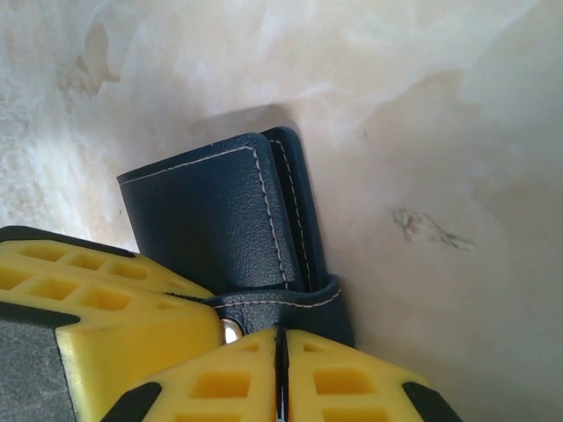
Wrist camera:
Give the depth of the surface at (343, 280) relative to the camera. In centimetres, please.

9.1 centimetres.

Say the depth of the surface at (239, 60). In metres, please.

Somewhere near 0.096 metres.

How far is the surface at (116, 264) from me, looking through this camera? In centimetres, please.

Its depth is about 10.5 centimetres.

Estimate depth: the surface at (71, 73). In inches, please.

The surface at (71, 73) sits about 7.0 inches away.

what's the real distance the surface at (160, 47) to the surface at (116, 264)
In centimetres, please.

Just about 7.6 centimetres.

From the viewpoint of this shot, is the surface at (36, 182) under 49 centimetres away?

Yes

